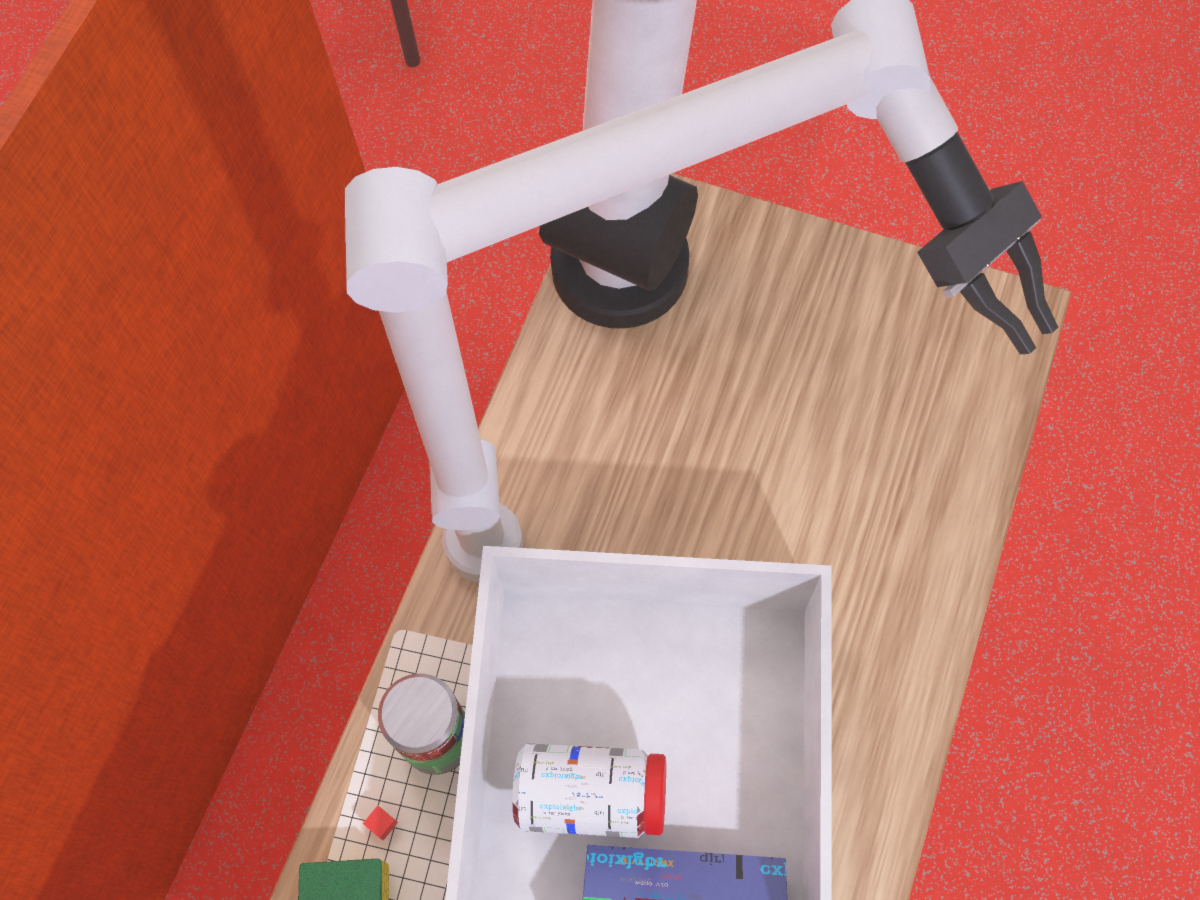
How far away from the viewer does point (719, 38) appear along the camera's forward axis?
2.37 meters

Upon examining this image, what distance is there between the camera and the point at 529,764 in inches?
42.37

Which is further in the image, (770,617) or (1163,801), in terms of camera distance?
(1163,801)

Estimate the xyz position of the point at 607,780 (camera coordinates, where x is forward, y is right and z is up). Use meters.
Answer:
(1.064, 0.006, -0.269)

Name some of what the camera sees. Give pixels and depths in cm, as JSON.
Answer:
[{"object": "jar", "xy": [589, 790], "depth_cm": 106.2}]

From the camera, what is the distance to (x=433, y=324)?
2.638 ft

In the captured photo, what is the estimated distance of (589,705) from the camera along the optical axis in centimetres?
119.2

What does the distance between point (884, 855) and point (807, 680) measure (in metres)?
0.16

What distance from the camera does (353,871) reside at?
3.628 feet

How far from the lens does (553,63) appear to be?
2361 millimetres

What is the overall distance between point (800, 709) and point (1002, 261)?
1.24 meters

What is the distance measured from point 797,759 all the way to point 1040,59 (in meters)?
1.64

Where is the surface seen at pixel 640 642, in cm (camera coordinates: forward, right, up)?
(121.3, 3.8, -17.9)

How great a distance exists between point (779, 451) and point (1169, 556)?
3.238 feet

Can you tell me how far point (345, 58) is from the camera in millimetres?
2376

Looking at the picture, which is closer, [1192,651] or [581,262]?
[581,262]

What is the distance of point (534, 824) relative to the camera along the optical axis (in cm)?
107.4

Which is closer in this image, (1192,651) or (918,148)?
(918,148)
